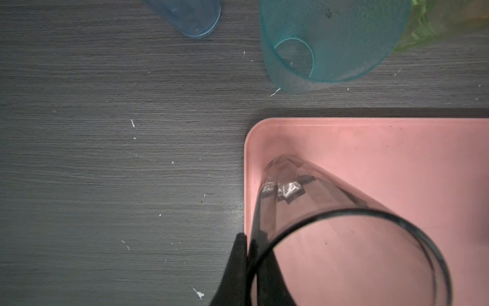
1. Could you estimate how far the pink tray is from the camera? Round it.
Somewhere near 22 cm.
